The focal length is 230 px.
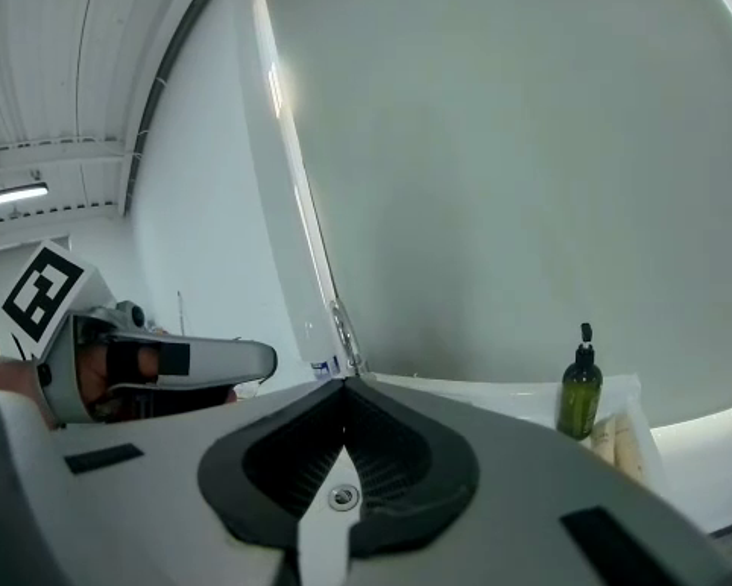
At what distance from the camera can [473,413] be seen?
7.8cm

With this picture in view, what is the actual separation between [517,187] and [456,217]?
0.516 feet

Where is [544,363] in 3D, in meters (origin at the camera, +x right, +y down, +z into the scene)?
(0.458, 0.187, 0.512)

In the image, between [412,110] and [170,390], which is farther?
[412,110]

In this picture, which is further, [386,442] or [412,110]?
[412,110]

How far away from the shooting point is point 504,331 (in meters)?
0.548

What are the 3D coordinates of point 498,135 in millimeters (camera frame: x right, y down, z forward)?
(309, -345, 417)

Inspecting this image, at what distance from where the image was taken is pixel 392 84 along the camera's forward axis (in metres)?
0.483

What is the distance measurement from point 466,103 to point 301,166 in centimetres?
55.7

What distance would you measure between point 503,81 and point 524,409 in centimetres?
67.4

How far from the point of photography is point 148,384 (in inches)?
3.75

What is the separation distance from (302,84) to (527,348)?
3.560ft

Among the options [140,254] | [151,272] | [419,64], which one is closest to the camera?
[419,64]

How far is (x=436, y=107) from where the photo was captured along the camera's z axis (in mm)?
458

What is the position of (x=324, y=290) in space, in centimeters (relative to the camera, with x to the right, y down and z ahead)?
(-14.6, -0.7, 79.9)

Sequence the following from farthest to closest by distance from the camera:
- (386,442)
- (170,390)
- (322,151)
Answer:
1. (322,151)
2. (170,390)
3. (386,442)

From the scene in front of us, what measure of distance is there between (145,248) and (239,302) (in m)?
2.353

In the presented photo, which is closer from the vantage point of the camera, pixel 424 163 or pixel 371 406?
pixel 371 406

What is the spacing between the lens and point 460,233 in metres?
0.536

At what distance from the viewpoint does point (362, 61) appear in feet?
1.610

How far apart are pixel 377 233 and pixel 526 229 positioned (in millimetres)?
386

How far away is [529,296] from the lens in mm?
495

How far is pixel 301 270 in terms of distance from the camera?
0.718m
